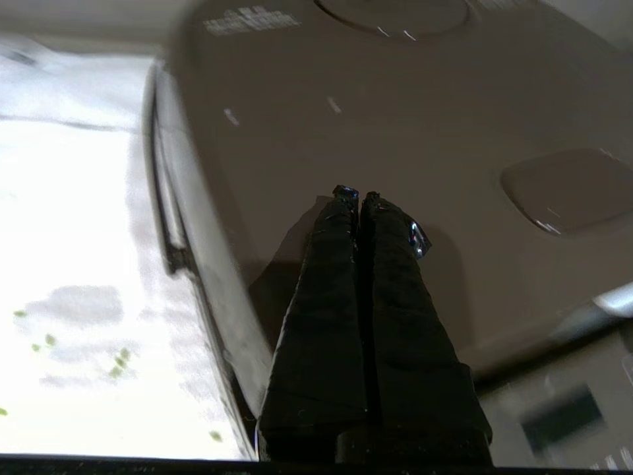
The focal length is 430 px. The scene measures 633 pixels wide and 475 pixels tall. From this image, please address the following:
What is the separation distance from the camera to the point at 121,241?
39.0 centimetres

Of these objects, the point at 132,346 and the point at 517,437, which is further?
the point at 132,346

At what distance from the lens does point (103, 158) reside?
417 millimetres

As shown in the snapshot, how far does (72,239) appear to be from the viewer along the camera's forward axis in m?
0.38

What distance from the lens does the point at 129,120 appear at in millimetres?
430

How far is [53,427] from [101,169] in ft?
0.75

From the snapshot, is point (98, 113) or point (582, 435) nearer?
point (582, 435)

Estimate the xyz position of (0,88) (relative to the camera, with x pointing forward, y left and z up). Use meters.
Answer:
(0.400, 0.299, 0.141)

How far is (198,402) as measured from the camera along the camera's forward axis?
0.34 meters

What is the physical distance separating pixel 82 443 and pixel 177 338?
10.1cm

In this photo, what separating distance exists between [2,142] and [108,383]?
255 millimetres

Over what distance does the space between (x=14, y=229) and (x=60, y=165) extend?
0.07m

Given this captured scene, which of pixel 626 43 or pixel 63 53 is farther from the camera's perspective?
pixel 626 43

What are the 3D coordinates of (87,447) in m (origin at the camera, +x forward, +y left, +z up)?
(0.317, 0.173, -0.158)

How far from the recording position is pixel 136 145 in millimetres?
427

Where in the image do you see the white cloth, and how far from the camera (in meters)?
[23,231], 0.376 meters

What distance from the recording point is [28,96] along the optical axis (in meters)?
0.41

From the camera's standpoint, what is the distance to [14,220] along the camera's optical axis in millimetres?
378

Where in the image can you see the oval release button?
(573, 191)
